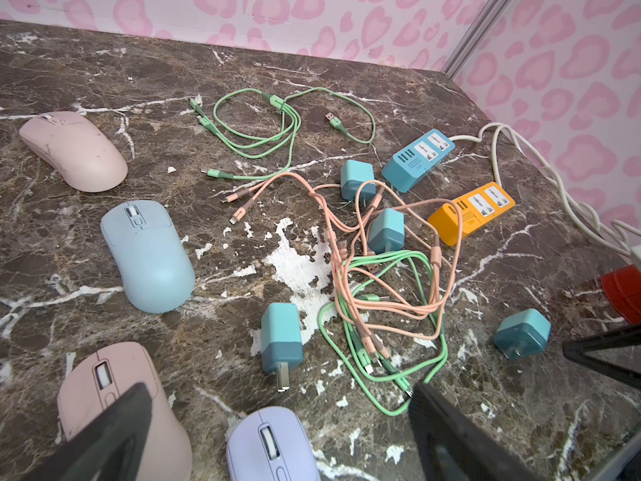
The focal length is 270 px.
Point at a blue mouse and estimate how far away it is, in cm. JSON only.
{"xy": [136, 227], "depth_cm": 23.8}
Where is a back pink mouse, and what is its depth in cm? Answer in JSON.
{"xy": [60, 136], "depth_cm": 26.5}
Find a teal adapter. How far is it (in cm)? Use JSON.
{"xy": [282, 343], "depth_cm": 21.4}
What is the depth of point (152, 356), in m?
0.224
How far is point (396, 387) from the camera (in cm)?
26.3
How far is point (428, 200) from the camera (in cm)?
40.0
